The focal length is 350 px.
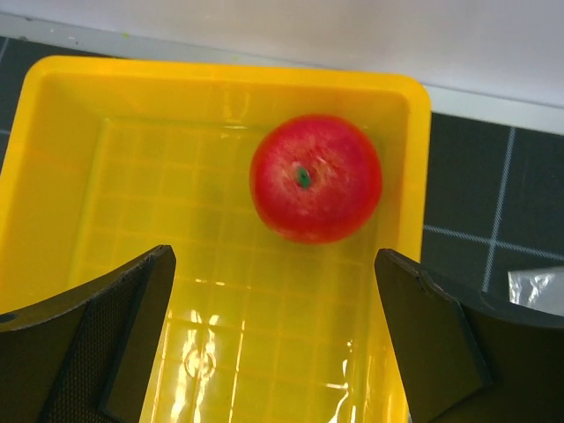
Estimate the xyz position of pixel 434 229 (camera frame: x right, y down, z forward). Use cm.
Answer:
(10.2, 1.1, 23.2)

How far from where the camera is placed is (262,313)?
233 millimetres

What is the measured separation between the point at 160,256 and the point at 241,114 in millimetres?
139

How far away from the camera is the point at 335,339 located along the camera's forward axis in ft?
0.74

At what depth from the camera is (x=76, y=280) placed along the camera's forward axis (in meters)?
0.25

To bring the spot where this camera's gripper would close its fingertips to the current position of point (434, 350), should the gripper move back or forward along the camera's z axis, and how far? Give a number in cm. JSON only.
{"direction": "back", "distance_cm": 5.4}

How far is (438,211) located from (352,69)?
0.402 feet

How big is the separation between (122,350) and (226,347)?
0.466 feet

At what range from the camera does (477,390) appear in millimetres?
75

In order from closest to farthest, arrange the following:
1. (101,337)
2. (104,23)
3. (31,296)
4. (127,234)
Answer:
(101,337) < (31,296) < (127,234) < (104,23)

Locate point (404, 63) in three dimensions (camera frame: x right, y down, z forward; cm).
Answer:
(8.5, -10.4, 23.8)

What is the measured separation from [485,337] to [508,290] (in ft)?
0.59

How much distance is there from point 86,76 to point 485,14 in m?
0.24

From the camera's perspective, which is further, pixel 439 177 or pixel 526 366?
pixel 439 177

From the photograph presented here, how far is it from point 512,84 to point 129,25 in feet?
0.96

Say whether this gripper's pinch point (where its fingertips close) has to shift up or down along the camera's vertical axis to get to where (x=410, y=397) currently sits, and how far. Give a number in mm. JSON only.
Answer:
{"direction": "down", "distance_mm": 42}

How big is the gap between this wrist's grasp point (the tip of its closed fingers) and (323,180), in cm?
4.8

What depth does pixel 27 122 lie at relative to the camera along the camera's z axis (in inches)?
8.27

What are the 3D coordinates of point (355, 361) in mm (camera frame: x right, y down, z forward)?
(47, 95, 220)

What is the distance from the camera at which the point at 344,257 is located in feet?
0.76

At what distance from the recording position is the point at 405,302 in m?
0.12

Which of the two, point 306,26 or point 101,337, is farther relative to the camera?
point 306,26

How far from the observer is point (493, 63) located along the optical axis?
216 mm

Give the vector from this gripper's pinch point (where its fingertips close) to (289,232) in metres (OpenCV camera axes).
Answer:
(0.007, -0.008, 0.038)

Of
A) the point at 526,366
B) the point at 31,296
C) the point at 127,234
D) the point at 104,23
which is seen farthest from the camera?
the point at 104,23

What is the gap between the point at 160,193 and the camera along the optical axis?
25.4cm
